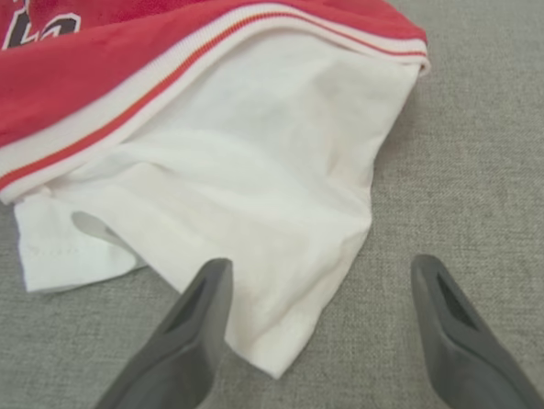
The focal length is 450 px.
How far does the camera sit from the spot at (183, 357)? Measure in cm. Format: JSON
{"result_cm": 8.1}
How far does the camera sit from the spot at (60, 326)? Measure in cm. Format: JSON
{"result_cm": 14.0}
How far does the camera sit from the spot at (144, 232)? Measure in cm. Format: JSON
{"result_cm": 13.8}
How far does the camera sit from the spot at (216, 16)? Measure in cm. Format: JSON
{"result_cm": 15.7}
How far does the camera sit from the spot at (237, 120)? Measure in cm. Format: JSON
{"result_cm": 15.3}
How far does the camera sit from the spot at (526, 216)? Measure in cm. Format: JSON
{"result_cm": 13.7}
